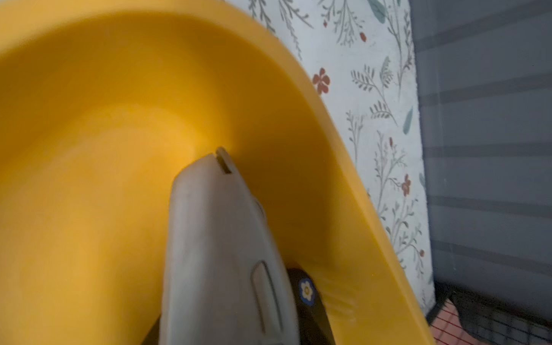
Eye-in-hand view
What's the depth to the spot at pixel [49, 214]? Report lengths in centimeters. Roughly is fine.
I'd say 8cm.
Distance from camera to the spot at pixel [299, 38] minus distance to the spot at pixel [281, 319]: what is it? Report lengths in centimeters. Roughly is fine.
The spot at pixel [299, 38] is farther by 10cm.
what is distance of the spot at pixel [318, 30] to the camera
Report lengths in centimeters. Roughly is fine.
Depth: 18cm.
